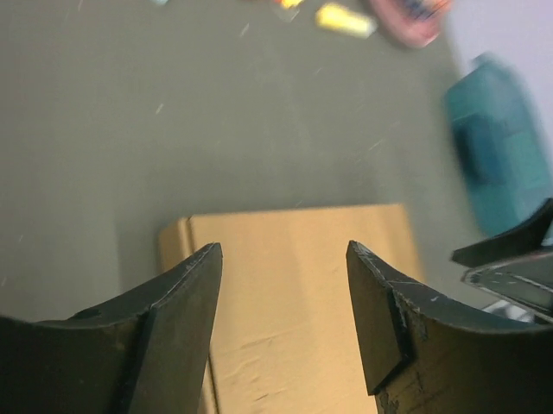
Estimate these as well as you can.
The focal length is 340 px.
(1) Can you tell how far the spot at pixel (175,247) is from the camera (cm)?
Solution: It's roughly 24.0 cm from the lens.
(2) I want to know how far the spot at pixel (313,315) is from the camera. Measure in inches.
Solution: I'd say 10.5 in.
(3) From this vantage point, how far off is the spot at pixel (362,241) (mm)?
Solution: 325 mm, roughly.
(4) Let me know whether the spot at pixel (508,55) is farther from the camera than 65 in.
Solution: No
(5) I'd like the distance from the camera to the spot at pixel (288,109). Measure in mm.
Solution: 401 mm.
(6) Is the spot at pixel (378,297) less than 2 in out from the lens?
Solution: No
